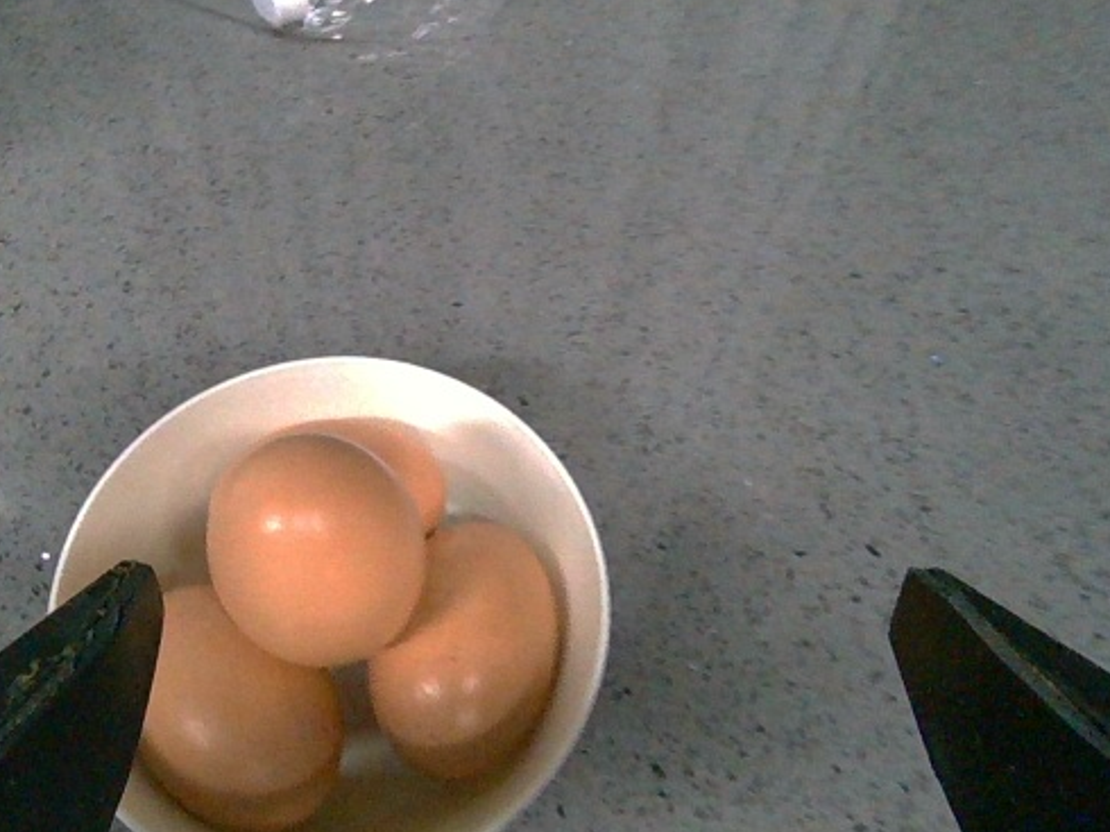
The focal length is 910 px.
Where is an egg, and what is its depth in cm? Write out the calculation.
Position in the image: (463, 685)
Endpoints: (416, 767), (527, 544)
Apparent size = √((527 − 416)² + (767 − 544)²) = 249 px
Physical size ≈ 5.3 cm
Depth = focal length × physical size / apparent size = 910 × 5.3 / 249 = 19.4 cm
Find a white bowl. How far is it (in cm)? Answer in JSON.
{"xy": [390, 826], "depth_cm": 18.4}
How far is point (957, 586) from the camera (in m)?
0.093
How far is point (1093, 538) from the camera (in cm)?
25.0
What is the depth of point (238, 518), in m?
0.167
